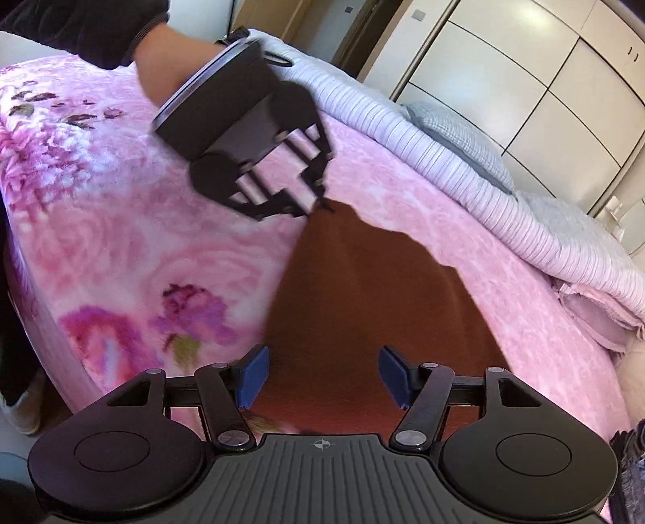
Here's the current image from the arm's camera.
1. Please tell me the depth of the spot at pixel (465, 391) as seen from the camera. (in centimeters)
8.2
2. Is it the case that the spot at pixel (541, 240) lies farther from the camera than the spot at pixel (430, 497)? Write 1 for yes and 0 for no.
1
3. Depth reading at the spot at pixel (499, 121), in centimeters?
163.3
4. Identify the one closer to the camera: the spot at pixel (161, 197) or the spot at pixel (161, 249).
spot at pixel (161, 249)
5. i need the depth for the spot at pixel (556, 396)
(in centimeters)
36.8
